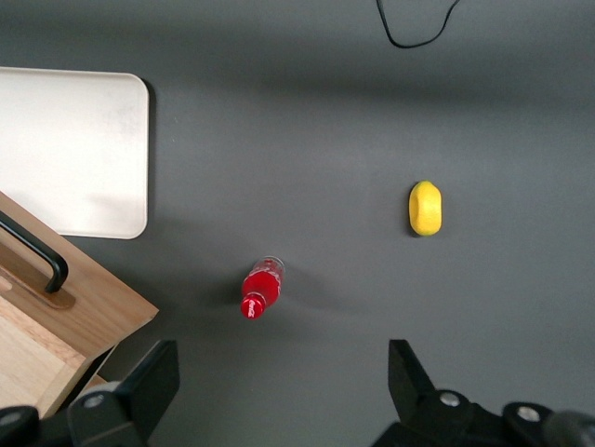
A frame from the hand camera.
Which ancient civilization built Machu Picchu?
The Inca

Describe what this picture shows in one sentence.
A robot gripper hovers over a grey surface holding a small red bottle, a yellow rounded object, a pale tray and a wooden box-like piece with a black handle.

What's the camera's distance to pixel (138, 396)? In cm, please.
Depth: 11 centimeters.

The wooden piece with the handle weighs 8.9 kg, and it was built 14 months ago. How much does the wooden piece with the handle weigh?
The wooden piece weighs 8.9 kg.

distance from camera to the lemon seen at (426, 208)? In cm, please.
Close to 54 centimeters.

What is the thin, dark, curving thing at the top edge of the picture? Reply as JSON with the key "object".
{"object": "cable"}

